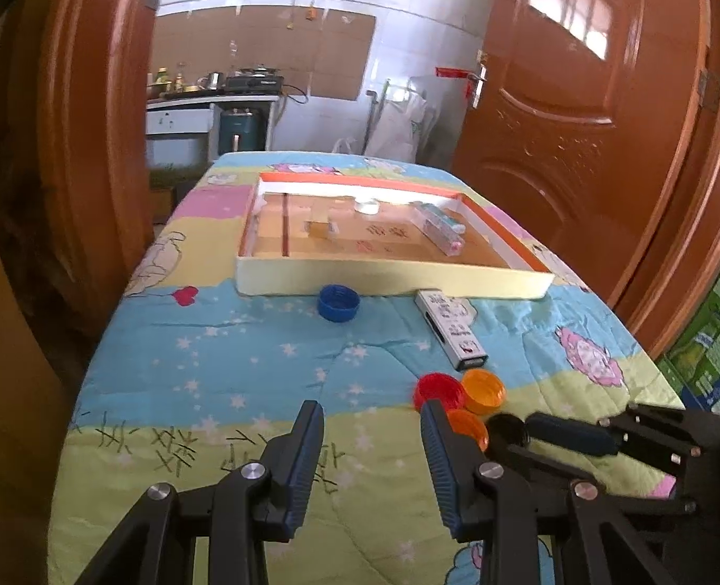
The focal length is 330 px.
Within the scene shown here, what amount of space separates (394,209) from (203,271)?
0.868 feet

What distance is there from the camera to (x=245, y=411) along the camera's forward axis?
0.513ft

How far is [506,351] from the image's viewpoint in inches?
9.15

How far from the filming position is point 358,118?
6.443 feet

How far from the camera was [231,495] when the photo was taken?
6.3 centimetres

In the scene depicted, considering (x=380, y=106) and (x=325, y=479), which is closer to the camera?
(x=325, y=479)

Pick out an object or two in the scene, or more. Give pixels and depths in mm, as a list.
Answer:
- black cap (510, 428): 162 mm
- small white box (449, 328): 228 mm
- red cap (439, 389): 185 mm

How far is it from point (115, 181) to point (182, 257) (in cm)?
9.7

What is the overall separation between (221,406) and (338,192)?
34.2 cm

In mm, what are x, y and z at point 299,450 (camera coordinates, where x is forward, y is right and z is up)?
(85, -18, -45)

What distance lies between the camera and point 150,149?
5.051 feet

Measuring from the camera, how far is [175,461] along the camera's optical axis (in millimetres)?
122

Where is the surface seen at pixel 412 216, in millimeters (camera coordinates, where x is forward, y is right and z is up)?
(400, 66, 98)

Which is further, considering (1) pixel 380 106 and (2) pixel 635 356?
(1) pixel 380 106

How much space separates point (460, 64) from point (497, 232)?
2224 mm

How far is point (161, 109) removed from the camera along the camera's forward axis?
125.9cm

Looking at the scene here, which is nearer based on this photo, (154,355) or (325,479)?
(325,479)

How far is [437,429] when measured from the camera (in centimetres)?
9.4
